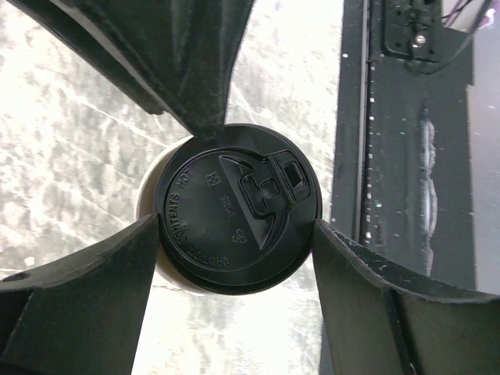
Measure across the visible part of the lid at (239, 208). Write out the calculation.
Actual span ~ 7.7 cm
Edges: (160, 223), (319, 194)
Span in the image = sqrt((319 - 160)**2 + (223 - 194)**2) = 162 px
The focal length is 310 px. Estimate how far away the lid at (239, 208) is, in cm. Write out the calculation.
Distance from the camera = focal length * actual span / span in the image = 310 * 7.7 / 162 = 14.7 cm
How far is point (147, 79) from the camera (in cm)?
10.3
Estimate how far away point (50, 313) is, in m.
0.066
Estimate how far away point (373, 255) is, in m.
0.100
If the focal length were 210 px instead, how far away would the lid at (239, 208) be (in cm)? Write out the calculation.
Distance from the camera = focal length * actual span / span in the image = 210 * 7.7 / 162 = 10.0 cm
